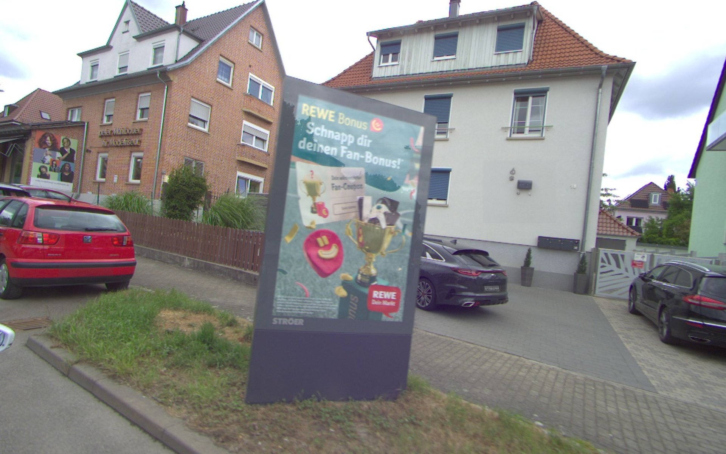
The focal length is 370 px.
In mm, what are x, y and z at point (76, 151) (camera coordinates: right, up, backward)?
(-17107, 4915, -22135)

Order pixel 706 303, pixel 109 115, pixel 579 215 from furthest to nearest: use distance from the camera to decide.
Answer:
pixel 109 115 > pixel 579 215 > pixel 706 303

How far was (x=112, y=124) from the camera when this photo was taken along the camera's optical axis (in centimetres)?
2139

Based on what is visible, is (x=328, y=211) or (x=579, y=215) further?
(x=579, y=215)

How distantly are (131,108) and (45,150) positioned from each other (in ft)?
19.2

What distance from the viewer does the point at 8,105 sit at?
39583mm

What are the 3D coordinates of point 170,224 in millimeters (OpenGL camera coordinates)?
(-5167, 314, -9947)

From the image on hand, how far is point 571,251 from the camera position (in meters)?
12.5

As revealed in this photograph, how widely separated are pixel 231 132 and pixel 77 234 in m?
18.1

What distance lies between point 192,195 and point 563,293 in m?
12.0

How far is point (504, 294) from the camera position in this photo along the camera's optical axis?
740 cm

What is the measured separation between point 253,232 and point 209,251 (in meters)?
1.14

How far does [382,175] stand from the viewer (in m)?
3.21

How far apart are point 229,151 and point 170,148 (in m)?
3.70

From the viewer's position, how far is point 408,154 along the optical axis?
10.8 feet

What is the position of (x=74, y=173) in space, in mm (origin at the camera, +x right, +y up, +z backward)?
(-17571, 3708, -22588)

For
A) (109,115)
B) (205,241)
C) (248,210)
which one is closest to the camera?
(205,241)

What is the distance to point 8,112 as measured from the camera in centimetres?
3943

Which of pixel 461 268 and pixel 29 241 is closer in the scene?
pixel 29 241

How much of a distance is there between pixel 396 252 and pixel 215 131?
2077 centimetres

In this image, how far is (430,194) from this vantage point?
3.35 meters

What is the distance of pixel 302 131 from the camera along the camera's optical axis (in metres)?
2.97

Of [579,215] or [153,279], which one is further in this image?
[579,215]
